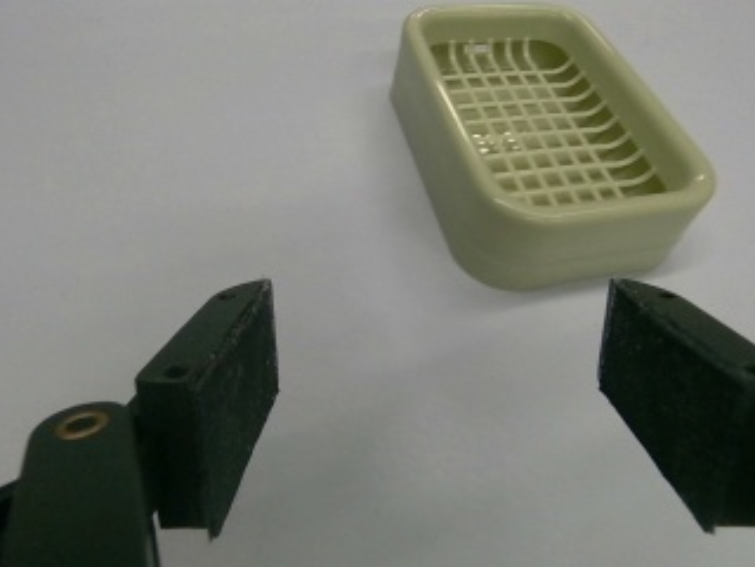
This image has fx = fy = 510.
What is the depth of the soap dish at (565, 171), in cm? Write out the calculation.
Actual size ≈ 9.4 cm
Opposite edges: (426, 182), (649, 93)
Apparent size = √((649 − 426)² + (182 − 93)²) = 240 px
Distance = focal length × actual size ÷ apparent size = 510 × 9.4 ÷ 240 = 20.0 cm
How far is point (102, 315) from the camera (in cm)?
15.3
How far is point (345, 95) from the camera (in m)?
0.23
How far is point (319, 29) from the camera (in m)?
0.26
